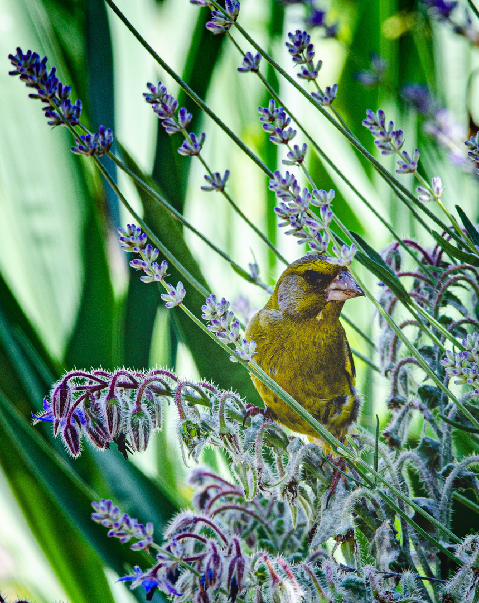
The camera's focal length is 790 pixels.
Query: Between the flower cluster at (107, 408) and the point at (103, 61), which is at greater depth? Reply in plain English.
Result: That would be the point at (103, 61).
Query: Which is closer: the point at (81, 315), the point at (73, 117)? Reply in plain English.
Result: Going with the point at (73, 117).
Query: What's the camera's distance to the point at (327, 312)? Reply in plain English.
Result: Its depth is about 35.7 cm.
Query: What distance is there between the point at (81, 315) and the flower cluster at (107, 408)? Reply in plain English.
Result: 16.2 cm
